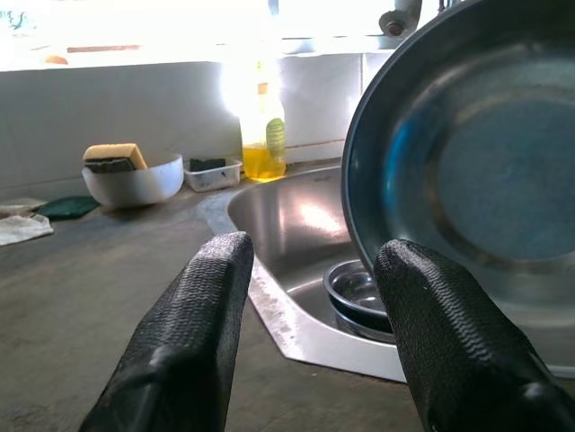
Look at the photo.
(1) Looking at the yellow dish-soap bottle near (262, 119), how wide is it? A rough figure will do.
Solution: Around 7 centimeters, I'd say.
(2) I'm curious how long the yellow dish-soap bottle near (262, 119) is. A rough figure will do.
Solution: I'd put the yellow dish-soap bottle near (262, 119) at 18 centimeters.
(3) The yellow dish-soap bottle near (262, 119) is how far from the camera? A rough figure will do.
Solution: Looks like 58 centimeters.
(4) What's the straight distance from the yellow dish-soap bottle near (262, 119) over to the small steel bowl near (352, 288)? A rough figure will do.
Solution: 29 centimeters or so.
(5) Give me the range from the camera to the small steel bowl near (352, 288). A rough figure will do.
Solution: Roughly 51 centimeters from the viewpoint.
